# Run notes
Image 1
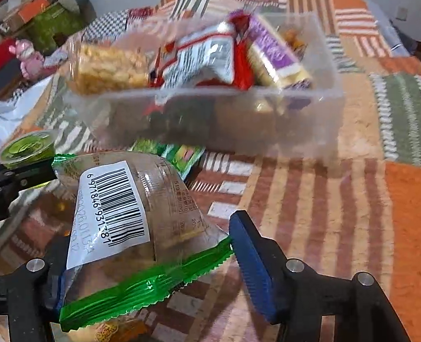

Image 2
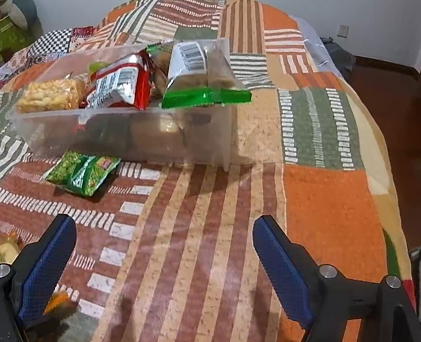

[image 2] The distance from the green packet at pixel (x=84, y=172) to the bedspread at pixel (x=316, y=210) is 0.223 m.
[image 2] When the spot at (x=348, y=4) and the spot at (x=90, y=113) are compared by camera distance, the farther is the spot at (x=348, y=4).
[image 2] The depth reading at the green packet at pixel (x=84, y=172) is 0.229 m.
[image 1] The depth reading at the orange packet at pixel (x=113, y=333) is 0.114 m.
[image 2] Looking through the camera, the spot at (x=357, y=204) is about 0.224 m away.
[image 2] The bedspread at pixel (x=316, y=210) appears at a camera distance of 0.221 m.
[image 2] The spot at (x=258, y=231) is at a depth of 0.112 m.
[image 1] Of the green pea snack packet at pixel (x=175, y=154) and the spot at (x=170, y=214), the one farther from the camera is the green pea snack packet at pixel (x=175, y=154).
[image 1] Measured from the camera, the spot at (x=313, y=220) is 0.175 m away.
